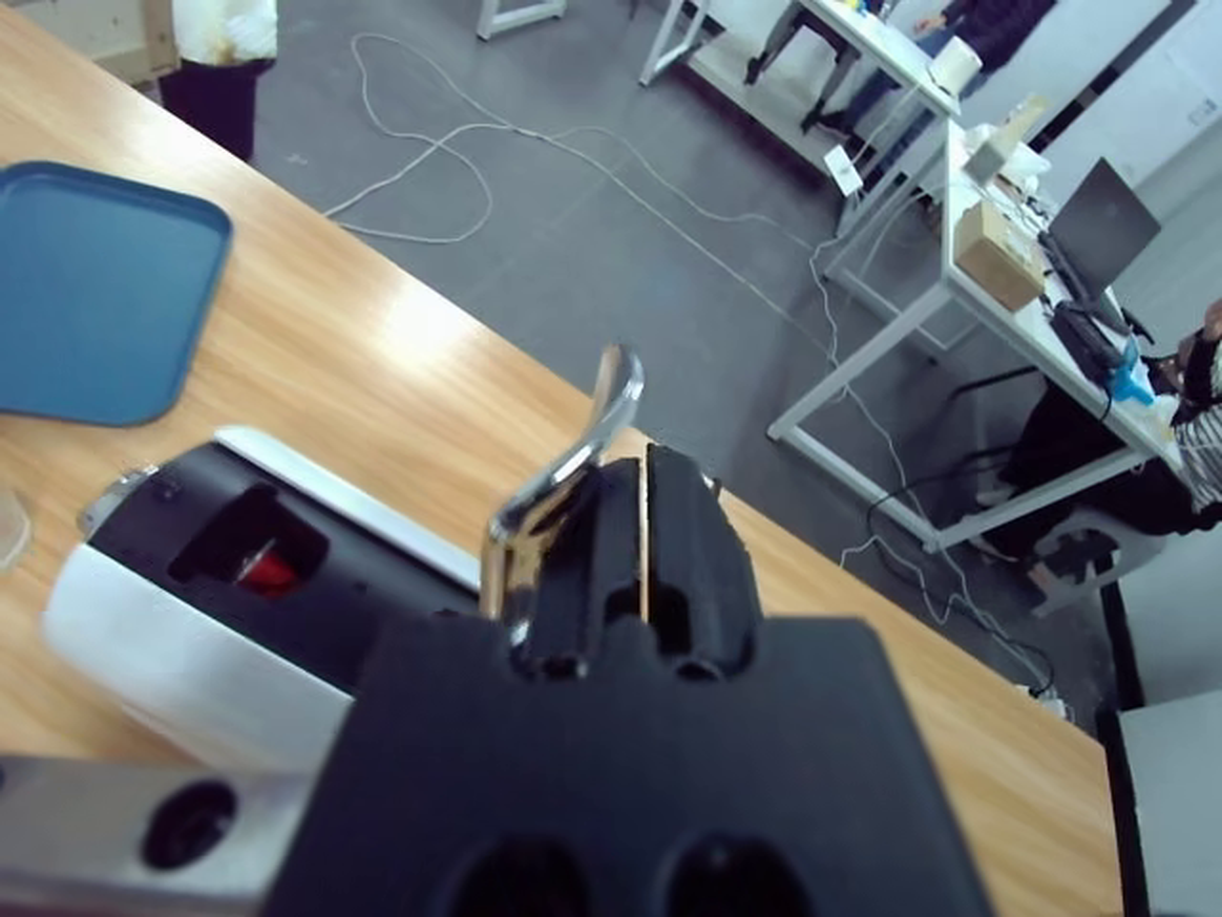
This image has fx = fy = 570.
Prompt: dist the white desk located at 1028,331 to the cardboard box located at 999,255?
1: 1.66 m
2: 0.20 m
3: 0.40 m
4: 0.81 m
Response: 2

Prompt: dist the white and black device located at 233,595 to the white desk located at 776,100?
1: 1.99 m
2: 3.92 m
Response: 2

